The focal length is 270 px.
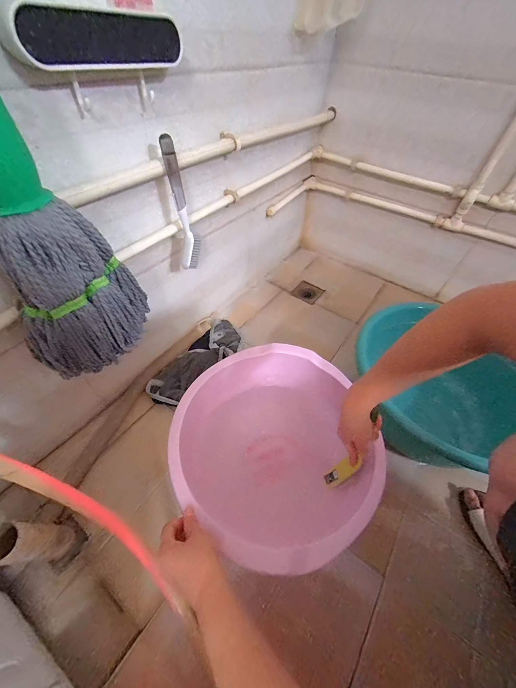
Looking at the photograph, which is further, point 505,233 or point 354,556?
point 505,233

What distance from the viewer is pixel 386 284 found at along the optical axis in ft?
3.634

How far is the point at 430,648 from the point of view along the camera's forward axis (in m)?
0.456

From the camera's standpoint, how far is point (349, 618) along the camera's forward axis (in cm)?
48.7

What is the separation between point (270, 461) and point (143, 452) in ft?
1.021

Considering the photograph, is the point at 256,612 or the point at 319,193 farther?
the point at 319,193

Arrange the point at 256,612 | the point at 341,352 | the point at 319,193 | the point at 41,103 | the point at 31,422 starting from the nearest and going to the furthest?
the point at 41,103, the point at 256,612, the point at 31,422, the point at 341,352, the point at 319,193

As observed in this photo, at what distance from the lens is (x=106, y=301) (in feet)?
1.315

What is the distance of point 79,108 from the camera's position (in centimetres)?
36.9

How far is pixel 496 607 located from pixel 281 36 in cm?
122.4

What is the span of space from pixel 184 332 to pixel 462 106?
3.135 ft

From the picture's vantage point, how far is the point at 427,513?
59.5 cm

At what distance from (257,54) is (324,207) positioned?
58.1 cm

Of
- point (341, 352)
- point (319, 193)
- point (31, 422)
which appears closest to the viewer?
point (31, 422)

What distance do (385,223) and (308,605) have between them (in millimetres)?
1125

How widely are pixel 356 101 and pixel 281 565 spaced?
1.177m

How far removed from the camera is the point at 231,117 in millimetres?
593

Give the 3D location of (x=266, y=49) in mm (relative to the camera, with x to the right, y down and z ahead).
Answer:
(19, -640, 589)

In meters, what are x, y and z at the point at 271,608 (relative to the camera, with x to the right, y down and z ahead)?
(0.023, 0.459, 0.470)

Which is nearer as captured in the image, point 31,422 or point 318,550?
point 318,550

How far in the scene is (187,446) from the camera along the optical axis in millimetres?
538

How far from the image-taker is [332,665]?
432mm

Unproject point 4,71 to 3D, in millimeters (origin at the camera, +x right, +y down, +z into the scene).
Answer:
(-285, -306, 304)
